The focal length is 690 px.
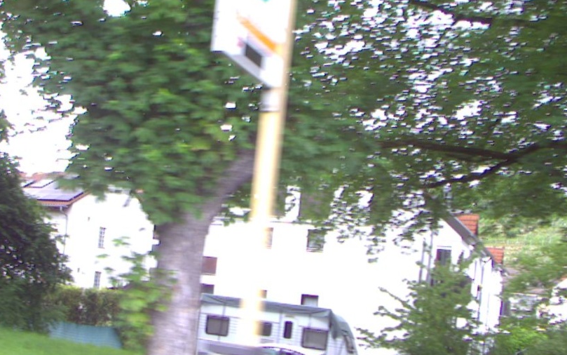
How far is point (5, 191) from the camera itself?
56.8 feet

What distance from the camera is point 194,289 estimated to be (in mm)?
7364

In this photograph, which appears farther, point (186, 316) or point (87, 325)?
point (87, 325)

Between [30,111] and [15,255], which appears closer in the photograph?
[30,111]

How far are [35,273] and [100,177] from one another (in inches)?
446

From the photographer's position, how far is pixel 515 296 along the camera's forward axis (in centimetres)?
2708

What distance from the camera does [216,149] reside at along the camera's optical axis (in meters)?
7.72

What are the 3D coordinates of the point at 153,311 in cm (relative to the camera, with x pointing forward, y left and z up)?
(735, 142, -139)

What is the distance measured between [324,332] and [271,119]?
18.3m

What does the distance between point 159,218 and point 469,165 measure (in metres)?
9.80

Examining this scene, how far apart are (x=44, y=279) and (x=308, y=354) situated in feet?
26.2

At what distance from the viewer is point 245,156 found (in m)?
7.46

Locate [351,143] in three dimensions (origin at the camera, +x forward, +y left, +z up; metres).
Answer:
(7.63, -0.70, 0.33)

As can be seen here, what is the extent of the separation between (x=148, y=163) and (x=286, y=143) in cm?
153

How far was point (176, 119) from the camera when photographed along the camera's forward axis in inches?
267

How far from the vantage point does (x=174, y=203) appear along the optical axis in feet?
22.5

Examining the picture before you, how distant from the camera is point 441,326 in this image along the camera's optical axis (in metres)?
21.8

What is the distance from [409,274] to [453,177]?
1338 cm

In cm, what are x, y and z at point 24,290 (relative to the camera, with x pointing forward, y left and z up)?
(1736, 682, -280)

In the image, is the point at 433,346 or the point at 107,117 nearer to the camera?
the point at 107,117

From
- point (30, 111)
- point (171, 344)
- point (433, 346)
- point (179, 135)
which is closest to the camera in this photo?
point (179, 135)

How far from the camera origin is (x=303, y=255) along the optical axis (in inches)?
1191

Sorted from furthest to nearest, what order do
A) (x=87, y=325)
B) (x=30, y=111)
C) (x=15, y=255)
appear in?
(x=87, y=325), (x=15, y=255), (x=30, y=111)
